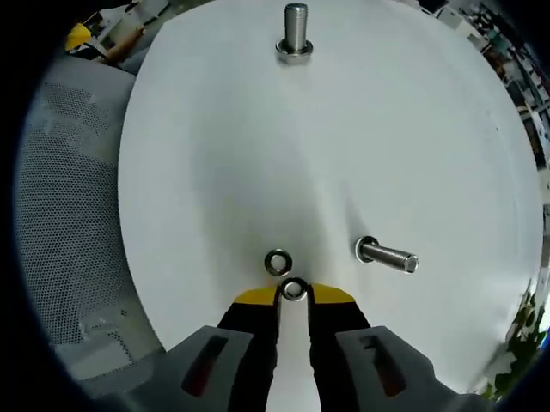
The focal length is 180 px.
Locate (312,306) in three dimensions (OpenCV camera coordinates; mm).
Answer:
(13, 52, 81)

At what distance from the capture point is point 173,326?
0.385ft

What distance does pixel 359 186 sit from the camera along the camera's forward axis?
12.7 cm

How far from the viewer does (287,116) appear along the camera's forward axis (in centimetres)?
13.4

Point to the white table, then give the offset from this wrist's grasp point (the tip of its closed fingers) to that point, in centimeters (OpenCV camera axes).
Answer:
(215, 172), offset (-6.6, -8.1, 0.3)

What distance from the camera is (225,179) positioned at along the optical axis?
0.130 m

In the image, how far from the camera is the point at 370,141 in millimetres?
131

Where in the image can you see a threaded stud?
(388,256)

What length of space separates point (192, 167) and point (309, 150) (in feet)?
0.311

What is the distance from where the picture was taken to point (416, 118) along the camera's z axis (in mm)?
133

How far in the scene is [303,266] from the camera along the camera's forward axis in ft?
0.401

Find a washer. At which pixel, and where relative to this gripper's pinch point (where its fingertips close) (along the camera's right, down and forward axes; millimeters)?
(294, 290), offset (-6, 5, -8)

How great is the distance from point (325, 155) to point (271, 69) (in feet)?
0.345

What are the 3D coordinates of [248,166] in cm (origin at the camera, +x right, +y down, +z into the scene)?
(-2.8, -2.8, 13.0)

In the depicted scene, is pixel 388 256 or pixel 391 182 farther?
pixel 391 182

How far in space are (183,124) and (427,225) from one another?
0.778ft

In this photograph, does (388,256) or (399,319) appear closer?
(388,256)

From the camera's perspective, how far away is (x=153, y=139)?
0.446 feet

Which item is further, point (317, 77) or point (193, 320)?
point (317, 77)

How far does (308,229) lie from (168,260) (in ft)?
0.388
